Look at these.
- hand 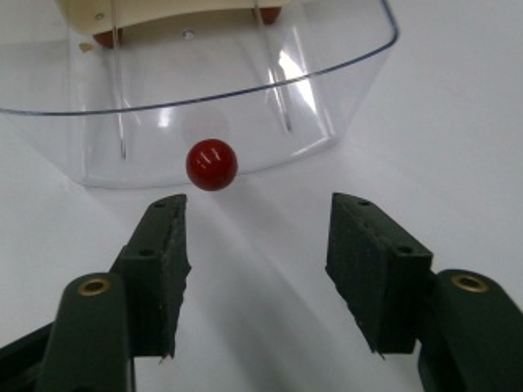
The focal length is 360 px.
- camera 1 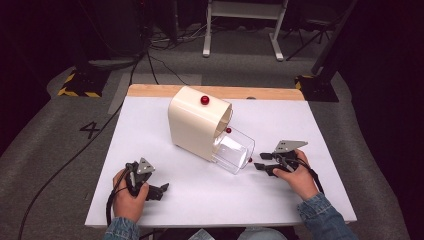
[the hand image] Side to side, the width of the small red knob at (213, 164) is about 0.7 inches.
